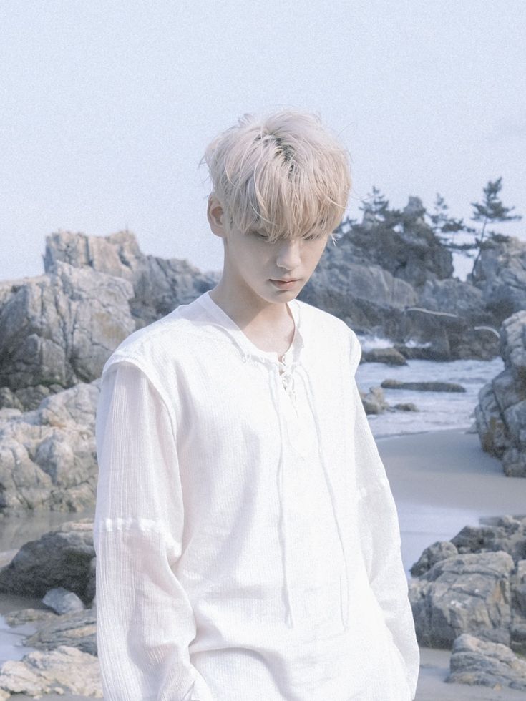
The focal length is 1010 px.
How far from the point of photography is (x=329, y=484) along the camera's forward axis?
5.78 feet

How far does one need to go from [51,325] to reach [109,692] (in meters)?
20.7

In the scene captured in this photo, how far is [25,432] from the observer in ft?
36.1

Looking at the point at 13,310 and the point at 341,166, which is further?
the point at 13,310

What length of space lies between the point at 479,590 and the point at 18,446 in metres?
6.22

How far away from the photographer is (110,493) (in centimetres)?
162

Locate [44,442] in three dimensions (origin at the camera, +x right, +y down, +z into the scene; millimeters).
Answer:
(-2304, 967, 10656)

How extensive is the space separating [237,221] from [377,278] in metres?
45.1

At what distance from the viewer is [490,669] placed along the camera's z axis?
4.50m

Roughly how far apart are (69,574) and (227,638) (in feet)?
17.6

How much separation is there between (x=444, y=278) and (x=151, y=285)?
56.0 feet

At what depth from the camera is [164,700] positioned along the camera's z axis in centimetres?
154

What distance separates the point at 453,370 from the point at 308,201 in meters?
32.8

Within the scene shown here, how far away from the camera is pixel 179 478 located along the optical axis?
64.3 inches

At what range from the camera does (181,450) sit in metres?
1.65

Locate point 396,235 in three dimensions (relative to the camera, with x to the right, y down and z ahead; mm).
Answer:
(6923, -5942, 52406)

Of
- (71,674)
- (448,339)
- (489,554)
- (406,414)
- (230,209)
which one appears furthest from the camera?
(448,339)

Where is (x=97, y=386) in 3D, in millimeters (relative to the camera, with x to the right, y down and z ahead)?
(-2162, 473, 13250)

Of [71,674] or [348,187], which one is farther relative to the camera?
[71,674]

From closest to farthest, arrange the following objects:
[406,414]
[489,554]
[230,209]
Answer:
[230,209], [489,554], [406,414]

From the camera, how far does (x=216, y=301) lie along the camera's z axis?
5.97 feet

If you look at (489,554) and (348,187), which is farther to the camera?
(489,554)

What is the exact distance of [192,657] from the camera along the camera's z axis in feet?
5.32
